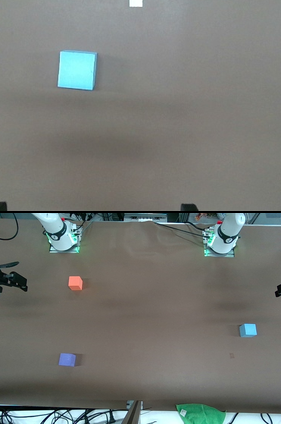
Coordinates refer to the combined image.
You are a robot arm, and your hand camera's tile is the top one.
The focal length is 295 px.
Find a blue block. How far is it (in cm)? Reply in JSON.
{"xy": [77, 69], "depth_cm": 50.5}
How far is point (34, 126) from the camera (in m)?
0.58
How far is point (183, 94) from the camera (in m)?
0.57
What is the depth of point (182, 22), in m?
0.54
